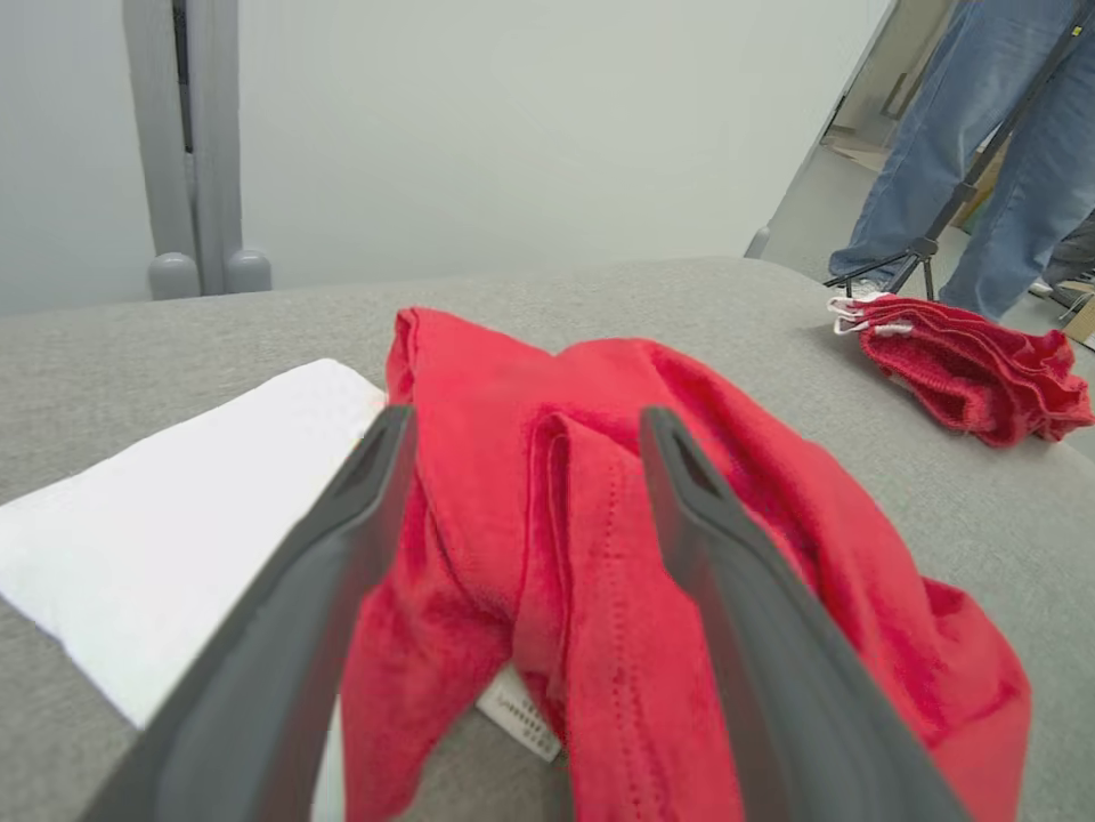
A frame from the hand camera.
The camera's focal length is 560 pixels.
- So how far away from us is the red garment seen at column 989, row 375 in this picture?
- 35.0 cm
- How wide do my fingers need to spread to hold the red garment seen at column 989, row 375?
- 7.3 cm
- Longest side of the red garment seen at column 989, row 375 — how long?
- 14.3 cm
